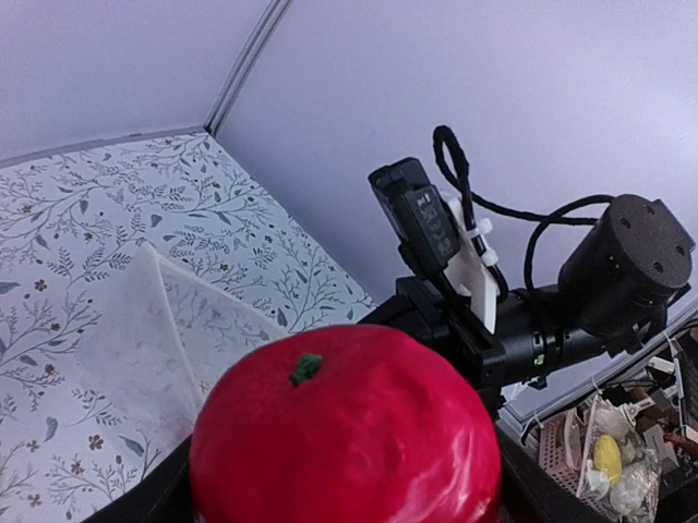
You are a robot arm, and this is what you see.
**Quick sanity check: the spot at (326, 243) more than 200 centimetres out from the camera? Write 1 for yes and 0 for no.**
0

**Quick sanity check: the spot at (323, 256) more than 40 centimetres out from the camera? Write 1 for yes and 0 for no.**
1

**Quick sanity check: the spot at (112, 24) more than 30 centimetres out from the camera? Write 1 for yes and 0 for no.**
1

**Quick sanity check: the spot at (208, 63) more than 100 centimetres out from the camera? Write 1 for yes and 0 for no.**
0

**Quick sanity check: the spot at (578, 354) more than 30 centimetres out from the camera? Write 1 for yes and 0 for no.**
0

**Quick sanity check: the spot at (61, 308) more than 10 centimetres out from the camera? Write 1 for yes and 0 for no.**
1

